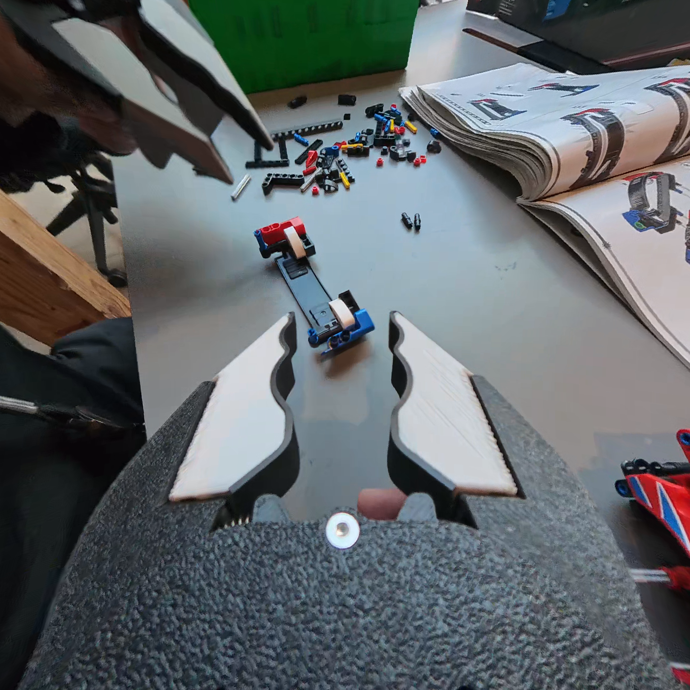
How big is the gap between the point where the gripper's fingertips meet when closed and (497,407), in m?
0.09

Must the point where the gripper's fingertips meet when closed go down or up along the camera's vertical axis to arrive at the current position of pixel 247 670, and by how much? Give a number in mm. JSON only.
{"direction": "down", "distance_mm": 56}

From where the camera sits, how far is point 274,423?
0.08m

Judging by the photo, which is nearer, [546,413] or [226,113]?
[546,413]

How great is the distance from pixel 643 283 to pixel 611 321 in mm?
35

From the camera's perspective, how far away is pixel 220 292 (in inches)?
9.02

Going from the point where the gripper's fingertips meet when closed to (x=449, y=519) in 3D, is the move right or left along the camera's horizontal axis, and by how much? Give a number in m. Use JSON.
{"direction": "right", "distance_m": 0.024}

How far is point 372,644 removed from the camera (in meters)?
0.04

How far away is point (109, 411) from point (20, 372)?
0.214 ft

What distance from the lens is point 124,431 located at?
0.18 m

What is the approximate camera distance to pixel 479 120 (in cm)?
29.2

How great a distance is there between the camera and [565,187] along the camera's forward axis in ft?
0.78

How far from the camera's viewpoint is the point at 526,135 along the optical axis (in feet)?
0.76

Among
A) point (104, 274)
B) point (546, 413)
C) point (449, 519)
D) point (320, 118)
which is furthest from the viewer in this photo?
point (104, 274)

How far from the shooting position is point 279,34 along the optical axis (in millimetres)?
362

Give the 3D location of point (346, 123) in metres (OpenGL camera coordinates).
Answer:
(0.002, 0.270, -0.353)

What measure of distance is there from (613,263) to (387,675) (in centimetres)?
26.4

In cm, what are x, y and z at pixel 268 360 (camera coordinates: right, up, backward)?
(-2.7, -0.5, -10.1)

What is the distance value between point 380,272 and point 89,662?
22.5 cm

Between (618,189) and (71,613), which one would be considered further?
(618,189)

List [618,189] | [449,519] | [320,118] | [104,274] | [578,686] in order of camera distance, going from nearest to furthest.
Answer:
1. [578,686]
2. [449,519]
3. [618,189]
4. [320,118]
5. [104,274]

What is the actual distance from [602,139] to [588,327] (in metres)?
0.15

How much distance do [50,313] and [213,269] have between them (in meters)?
0.87

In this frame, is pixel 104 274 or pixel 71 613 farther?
pixel 104 274

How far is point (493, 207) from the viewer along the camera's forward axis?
261mm

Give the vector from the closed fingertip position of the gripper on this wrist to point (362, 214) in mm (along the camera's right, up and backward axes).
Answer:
(17, 107, -115)

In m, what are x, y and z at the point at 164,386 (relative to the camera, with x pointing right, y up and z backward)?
(-0.119, -0.028, -0.191)
